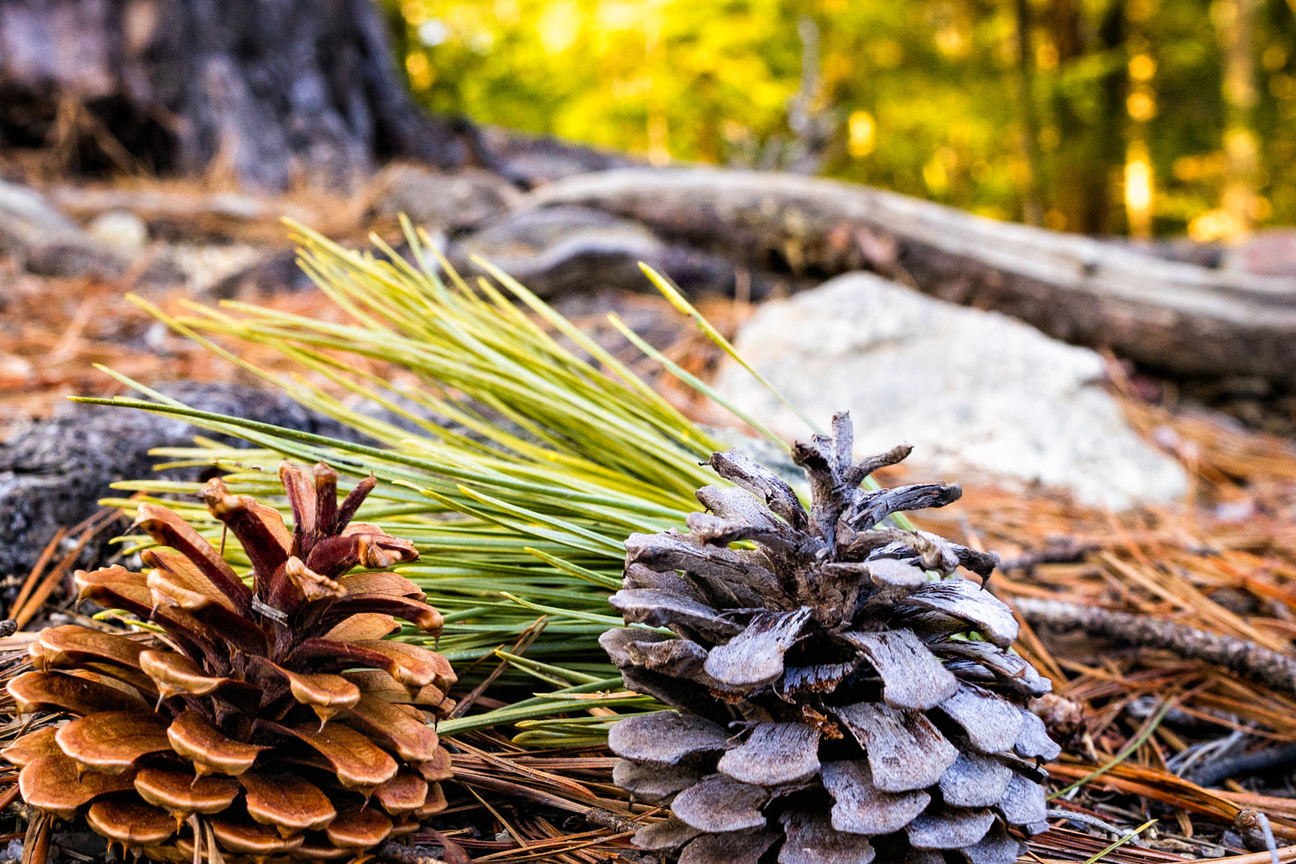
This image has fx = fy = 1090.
Euclidean the white stone at pixel (947, 392)–the thin twig at pixel (1250, 667) = 15.7 centimeters
the thin twig at pixel (1250, 667) or the white stone at pixel (947, 392) farther away = the white stone
depth at the point at (1149, 361) = 38.0 centimeters
depth reading for the point at (497, 325) = 18.0 centimeters
foreground pick, the point at (622, 430) vs the point at (846, 528) = the point at (846, 528)
